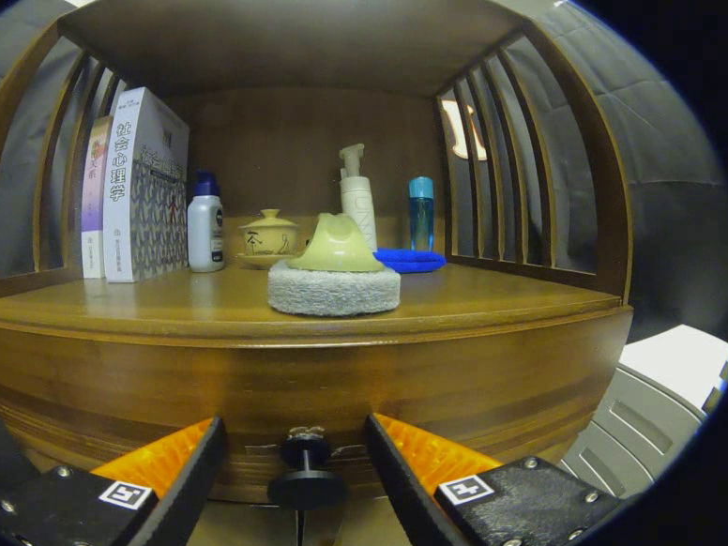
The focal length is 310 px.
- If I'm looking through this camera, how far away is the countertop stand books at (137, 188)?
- ~9.1 in.
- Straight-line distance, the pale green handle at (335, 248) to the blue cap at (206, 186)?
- ~9.6 in.
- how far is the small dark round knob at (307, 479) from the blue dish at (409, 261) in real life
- ~11.4 in.
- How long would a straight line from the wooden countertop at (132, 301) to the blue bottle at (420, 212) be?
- ~14.4 in.
